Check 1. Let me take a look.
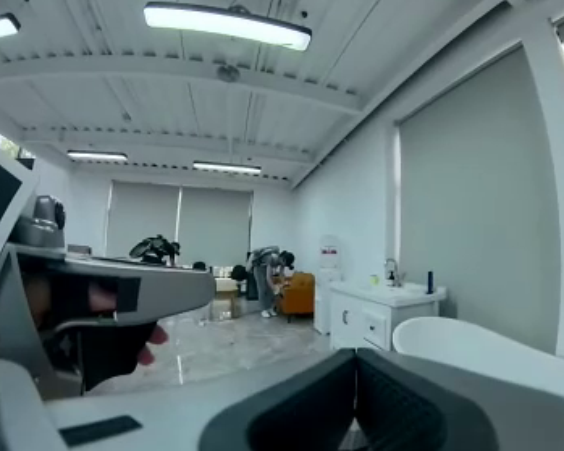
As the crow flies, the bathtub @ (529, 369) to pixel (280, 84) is 3.08 m.
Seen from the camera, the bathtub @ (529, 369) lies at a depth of 0.71 m.
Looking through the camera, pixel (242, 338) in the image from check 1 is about 2.99 m away.
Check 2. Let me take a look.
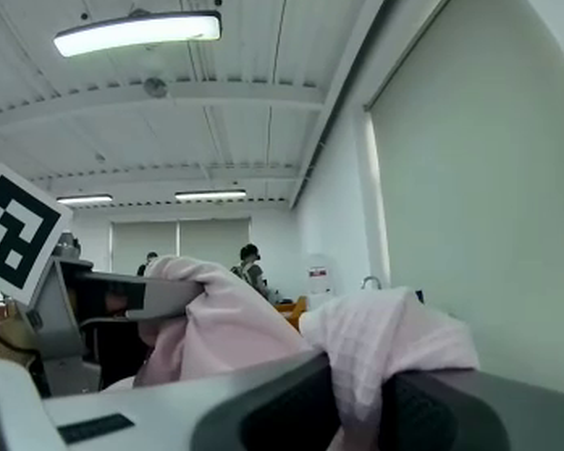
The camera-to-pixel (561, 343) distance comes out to 0.43 m.
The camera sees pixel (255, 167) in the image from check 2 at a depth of 4.13 m.
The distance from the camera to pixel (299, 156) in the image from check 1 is 4.43 m.
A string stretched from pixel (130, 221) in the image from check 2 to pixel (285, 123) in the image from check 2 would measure 4.13 m.
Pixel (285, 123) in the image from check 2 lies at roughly 2.96 m from the camera.
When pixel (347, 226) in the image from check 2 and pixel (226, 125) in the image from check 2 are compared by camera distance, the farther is pixel (226, 125) in the image from check 2.
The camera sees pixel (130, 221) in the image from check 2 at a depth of 5.19 m.
